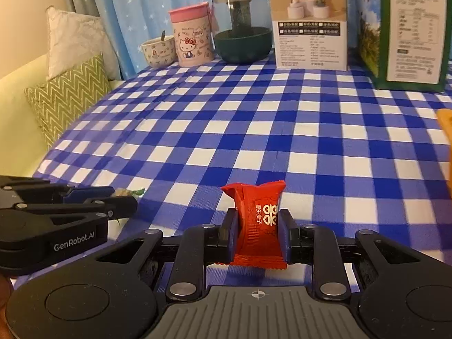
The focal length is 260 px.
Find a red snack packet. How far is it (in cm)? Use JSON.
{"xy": [257, 248], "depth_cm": 13.6}
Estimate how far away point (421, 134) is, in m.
0.261
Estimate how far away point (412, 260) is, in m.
0.066
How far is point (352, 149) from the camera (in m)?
0.258
